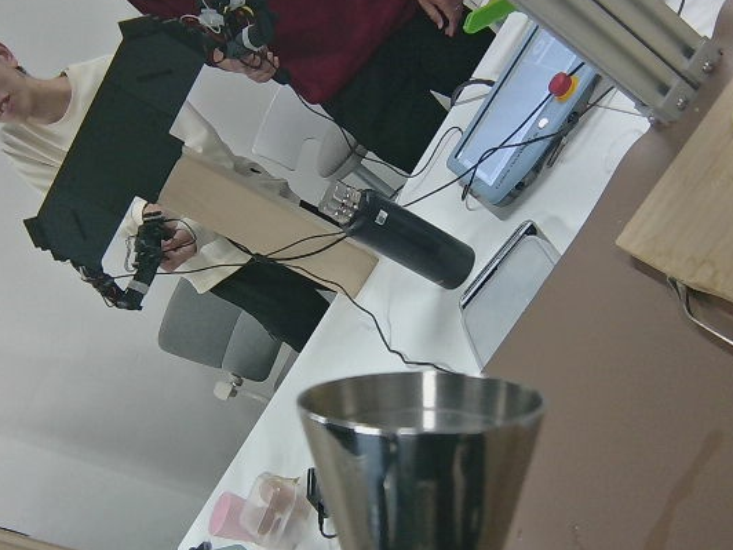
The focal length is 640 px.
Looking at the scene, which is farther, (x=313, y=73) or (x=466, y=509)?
(x=313, y=73)

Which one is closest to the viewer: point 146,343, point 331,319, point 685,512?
point 685,512

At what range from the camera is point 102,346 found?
2.445 meters

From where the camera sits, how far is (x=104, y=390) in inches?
98.43

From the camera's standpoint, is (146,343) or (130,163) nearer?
(130,163)

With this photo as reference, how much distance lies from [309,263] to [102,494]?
6.538 feet

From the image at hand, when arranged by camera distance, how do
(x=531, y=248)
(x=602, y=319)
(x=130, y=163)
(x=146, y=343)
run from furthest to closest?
(x=146, y=343) > (x=130, y=163) > (x=531, y=248) > (x=602, y=319)

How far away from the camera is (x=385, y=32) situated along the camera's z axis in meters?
1.363

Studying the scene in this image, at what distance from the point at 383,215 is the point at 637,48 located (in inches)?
15.80

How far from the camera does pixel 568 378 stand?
19.64 inches

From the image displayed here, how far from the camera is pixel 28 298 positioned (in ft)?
7.623

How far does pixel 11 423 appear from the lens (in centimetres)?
244.3

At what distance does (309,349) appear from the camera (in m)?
1.294

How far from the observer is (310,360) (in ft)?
4.133

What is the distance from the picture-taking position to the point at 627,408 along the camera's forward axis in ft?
1.442

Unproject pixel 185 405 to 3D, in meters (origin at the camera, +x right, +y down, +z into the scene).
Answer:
(-0.741, 0.536, 2.612)

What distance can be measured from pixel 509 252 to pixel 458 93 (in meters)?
0.555

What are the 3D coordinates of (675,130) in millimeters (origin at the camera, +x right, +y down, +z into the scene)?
(247, -116, 514)

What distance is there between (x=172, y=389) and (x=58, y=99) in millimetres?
1401

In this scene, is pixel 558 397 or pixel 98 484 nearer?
pixel 558 397

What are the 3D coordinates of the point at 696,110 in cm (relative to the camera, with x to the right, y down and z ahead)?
(25.8, -12.8, 50.3)

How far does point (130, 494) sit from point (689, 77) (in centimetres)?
270.8

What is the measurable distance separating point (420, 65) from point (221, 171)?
0.602m
